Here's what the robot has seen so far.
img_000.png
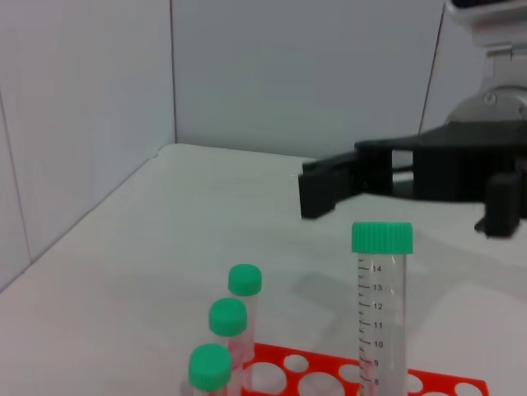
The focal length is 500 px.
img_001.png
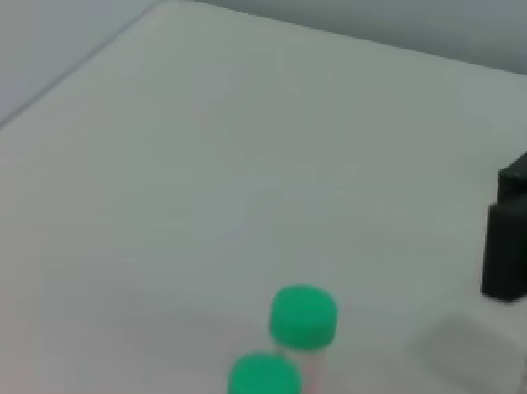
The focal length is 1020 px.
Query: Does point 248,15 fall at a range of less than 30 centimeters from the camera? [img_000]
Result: no
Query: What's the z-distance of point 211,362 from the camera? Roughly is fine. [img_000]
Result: roughly 24 centimeters
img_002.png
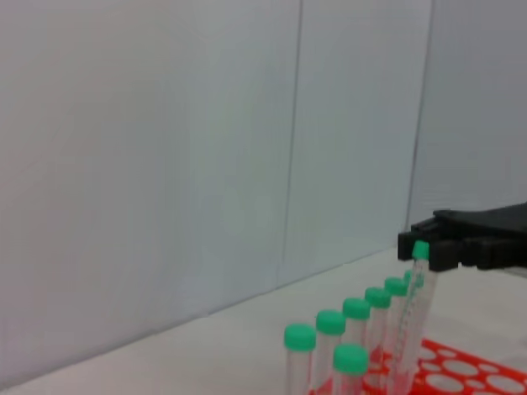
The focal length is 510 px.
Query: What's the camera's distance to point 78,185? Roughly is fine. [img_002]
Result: roughly 46 centimeters
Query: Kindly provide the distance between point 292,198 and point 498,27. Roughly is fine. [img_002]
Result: roughly 47 centimeters
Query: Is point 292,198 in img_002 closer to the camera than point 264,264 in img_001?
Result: no
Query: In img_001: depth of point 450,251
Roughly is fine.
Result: roughly 55 centimeters
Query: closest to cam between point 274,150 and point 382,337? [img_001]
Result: point 382,337
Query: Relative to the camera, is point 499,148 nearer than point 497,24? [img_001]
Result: yes
